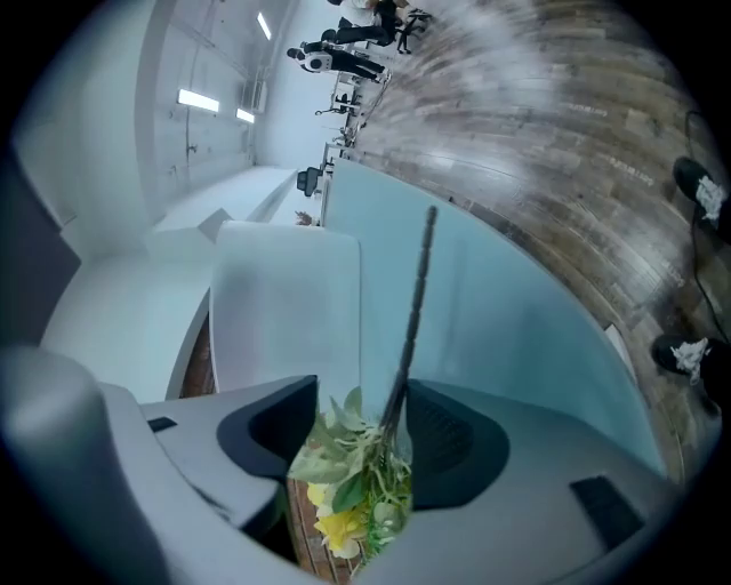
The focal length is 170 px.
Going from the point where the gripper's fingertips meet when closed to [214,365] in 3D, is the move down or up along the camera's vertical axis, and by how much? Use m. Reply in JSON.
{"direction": "down", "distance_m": 0.063}

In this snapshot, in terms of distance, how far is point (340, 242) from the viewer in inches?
12.04

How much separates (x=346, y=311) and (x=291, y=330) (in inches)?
3.83

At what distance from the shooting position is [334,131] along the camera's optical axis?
11.394ft

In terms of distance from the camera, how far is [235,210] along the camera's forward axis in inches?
58.13

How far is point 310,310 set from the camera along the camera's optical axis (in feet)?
0.901

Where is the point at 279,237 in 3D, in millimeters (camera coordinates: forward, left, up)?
(264, 142, 89)

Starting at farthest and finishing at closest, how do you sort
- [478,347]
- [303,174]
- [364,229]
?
[303,174] > [364,229] > [478,347]

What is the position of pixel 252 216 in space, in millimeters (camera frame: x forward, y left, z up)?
(1536, 1161, 769)

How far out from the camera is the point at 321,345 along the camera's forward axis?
0.914ft

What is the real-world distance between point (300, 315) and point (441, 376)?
22.3cm

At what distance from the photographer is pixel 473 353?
9.3 cm

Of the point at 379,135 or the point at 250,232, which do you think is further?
the point at 379,135

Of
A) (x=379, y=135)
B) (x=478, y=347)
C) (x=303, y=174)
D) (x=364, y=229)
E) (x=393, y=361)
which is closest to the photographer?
(x=478, y=347)

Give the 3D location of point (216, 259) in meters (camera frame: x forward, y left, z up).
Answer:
(0.217, 0.229, 0.047)

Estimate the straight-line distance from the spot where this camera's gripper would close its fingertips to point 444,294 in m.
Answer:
0.084

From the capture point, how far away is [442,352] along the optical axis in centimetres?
11.8

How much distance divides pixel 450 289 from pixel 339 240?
236 mm

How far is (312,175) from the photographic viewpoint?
7.916 feet

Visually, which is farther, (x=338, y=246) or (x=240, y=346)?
(x=338, y=246)

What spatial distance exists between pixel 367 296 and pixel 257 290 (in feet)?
0.573

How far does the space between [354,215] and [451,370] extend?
1.164 ft

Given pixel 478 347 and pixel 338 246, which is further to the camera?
pixel 338 246

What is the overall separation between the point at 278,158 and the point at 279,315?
538.5 centimetres

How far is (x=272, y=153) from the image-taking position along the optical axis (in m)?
3.538

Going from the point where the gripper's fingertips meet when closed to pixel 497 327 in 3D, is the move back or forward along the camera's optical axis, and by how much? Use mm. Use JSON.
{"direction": "back", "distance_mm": 26}

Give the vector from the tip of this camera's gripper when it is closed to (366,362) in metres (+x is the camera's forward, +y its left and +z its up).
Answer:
(0.170, -0.010, -0.069)
